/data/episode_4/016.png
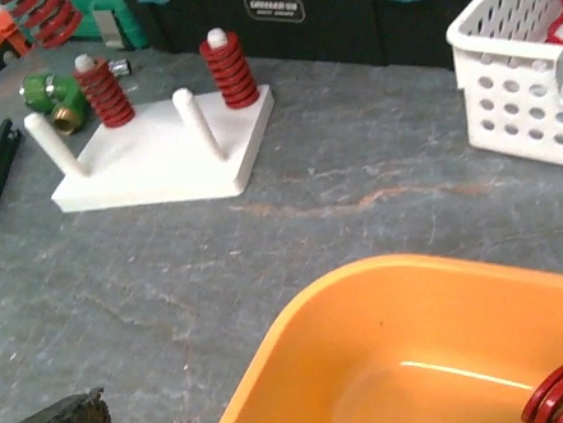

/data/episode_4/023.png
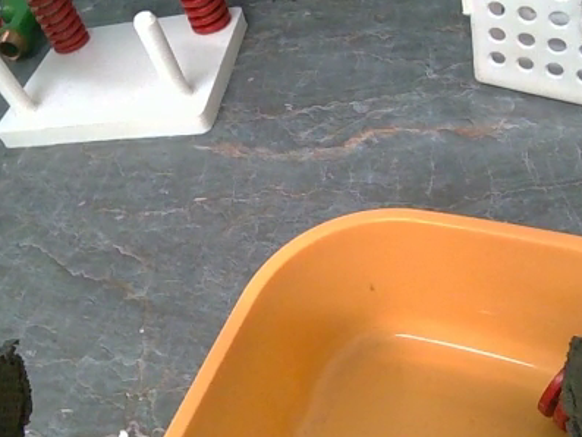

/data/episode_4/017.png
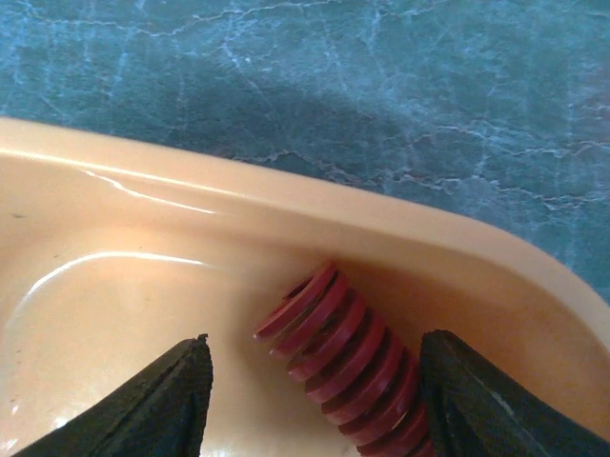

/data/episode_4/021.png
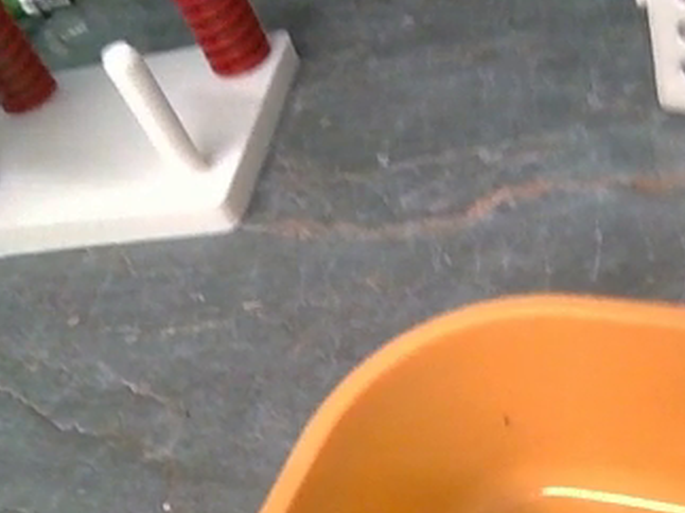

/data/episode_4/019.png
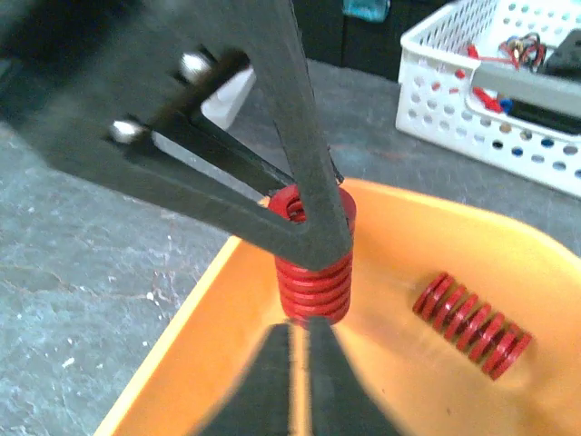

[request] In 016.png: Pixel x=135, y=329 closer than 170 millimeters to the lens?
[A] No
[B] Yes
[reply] A
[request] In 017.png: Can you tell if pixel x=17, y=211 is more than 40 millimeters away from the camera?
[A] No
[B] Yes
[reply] B
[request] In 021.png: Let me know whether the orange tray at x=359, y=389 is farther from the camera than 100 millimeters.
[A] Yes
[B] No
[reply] A
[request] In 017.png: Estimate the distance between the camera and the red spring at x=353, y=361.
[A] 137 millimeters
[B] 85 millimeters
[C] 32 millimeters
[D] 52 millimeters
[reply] B
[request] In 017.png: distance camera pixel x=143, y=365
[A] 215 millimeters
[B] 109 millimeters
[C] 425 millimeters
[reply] B
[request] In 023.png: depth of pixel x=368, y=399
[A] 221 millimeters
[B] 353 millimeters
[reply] A
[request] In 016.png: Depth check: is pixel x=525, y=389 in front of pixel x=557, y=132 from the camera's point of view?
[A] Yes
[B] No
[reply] A
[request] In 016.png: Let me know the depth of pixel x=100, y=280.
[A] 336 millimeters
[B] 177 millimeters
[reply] A
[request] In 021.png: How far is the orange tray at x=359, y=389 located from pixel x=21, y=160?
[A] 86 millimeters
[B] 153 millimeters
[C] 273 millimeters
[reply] C
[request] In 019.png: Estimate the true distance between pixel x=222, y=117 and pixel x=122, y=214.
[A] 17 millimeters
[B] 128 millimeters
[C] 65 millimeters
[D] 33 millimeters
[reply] B
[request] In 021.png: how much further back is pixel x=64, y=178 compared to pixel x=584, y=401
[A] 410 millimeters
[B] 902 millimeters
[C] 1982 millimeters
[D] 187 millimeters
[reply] D
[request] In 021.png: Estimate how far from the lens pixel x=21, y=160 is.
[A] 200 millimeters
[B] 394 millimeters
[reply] B
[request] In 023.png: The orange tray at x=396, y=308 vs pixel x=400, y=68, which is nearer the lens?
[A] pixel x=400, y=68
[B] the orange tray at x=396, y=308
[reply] B
